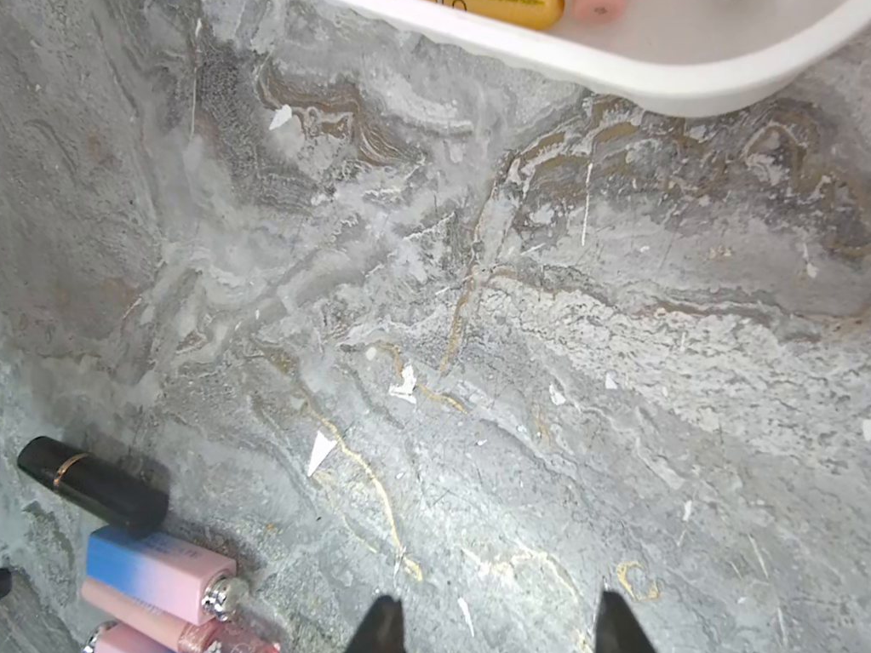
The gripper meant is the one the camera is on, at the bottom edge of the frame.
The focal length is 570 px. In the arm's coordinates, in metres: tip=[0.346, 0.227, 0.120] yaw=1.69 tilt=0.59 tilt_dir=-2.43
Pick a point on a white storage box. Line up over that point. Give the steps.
White storage box: at (690, 89)
Where the gripper would land: (615, 466)
Offset right in the picture ~ 0.027 m
Offset up in the picture ~ 0.093 m
Picture right, in the arm's axes = (cos(yaw), sin(yaw)) = (cos(1.69), sin(1.69)) = (-0.119, 0.993)
Picture up, in the arm's axes = (-sin(yaw), cos(yaw)) = (-0.993, -0.119)
Move = offset right * picture right + offset up * picture up = 0.027 * (-0.119, 0.993) + 0.093 * (-0.993, -0.119) = (-0.096, 0.016) m
Target = tip + move = (0.346, 0.227) + (-0.096, 0.016) = (0.250, 0.243) m
Length of the move = sqrt((-0.096)**2 + 0.016**2) = 0.097 m
Lined up already (within 0.02 m)? 0.097 >= 0.02, so no
